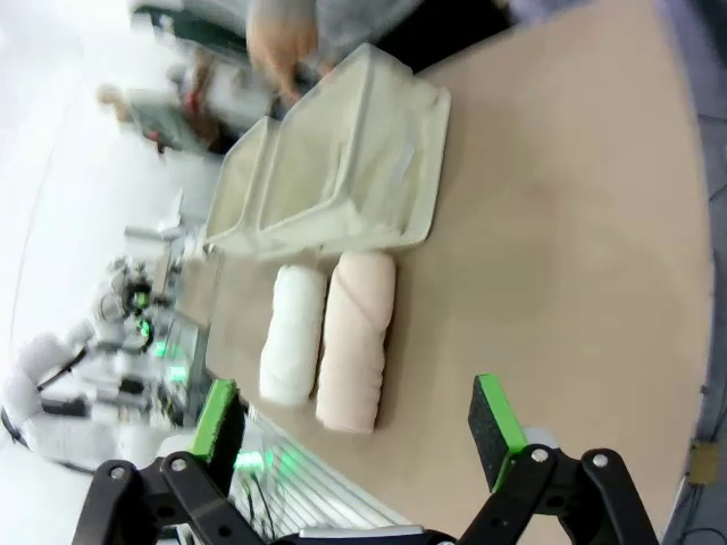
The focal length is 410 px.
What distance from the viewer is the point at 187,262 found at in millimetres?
2707

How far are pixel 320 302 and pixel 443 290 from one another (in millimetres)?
230

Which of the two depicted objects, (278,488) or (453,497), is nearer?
(453,497)

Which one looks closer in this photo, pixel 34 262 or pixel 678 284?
pixel 678 284

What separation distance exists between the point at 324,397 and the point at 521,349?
23.5cm

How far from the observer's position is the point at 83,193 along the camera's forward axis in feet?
13.452

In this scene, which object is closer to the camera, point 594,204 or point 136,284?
point 594,204

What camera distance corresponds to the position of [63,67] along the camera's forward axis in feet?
13.061

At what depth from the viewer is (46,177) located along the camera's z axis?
3789 millimetres

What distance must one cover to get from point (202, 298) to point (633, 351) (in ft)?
7.081

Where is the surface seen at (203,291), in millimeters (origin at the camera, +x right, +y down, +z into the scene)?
(-878, 56, 2136)

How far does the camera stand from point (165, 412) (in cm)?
201.9

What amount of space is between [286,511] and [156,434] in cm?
36.8

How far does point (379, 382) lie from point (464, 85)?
0.391 metres

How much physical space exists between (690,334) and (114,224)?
528.2 cm

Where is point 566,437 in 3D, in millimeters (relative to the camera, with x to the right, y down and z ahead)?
(164, 127, 290)

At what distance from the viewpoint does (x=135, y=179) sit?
455.5cm

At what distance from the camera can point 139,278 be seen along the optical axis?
1.034 m

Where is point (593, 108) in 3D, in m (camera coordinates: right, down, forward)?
(0.218, -0.164, 0.326)

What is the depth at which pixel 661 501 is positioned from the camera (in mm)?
210

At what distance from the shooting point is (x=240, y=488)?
3.121 feet

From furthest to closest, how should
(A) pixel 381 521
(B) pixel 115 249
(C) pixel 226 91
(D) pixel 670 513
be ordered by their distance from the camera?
(B) pixel 115 249 > (C) pixel 226 91 > (A) pixel 381 521 > (D) pixel 670 513

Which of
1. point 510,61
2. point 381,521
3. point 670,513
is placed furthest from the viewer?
point 381,521
